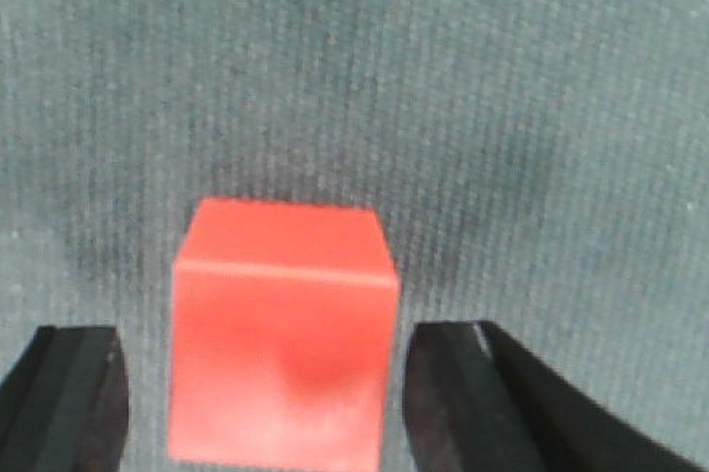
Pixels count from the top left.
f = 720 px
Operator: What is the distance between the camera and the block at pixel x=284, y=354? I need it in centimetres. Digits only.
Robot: 10.5
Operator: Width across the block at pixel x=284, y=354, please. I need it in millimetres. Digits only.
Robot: 32
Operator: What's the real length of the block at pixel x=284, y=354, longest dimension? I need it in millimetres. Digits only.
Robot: 45
